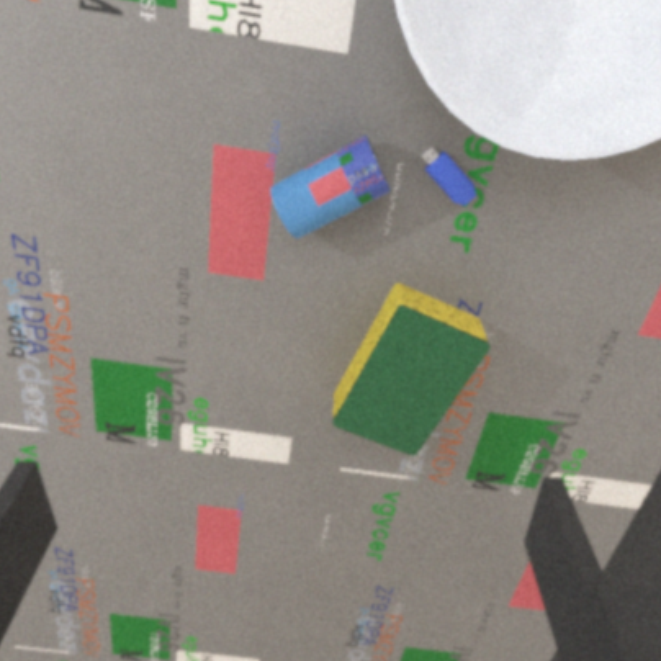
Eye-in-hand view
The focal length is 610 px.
> The gripper tips — how far from the plug @ (449, 175)?
0.283 m
> What lateral offset do the fingertips have to make up to be aligned with the sponge @ (408, 370)?
right 0.054 m
> For alignment with the battery @ (331, 188), what lateral step should the arm take?
right 0.005 m
> Left or right: which way must the jaws travel to line up with pixel (372, 170)?
right
> What about pixel (427, 72), within 0.4 m of the jaw tips? (yes/no)
yes
> left or right for pixel (424, 238)
right
